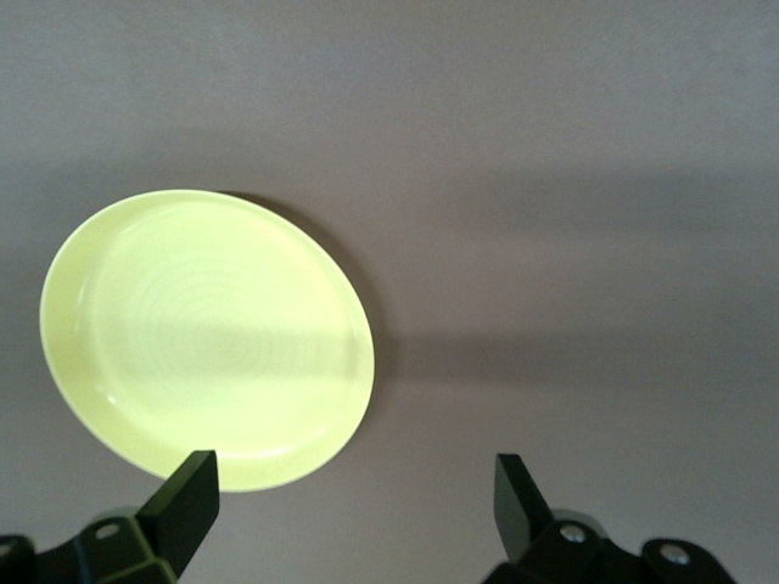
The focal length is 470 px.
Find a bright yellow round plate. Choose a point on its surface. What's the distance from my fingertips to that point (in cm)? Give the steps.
Where the fingertips would meet: at (361, 465), depth ≈ 16.4 cm
Bright yellow round plate: at (203, 329), depth ≈ 27.0 cm
Ahead = object depth - fingertip depth = 27.0 - 16.4 = 10.6 cm
Right of the fingertips ≈ -9.8 cm
Down from the fingertips ≈ -4.0 cm
Straight-line distance = sqrt(ahead^2 + right^2 + down^2) = sqrt(10.6^2 + (-9.8)^2 + (-4.0)^2) = 15.0 cm
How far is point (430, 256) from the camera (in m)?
0.252
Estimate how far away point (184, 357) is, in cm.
27.6
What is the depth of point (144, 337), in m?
0.273
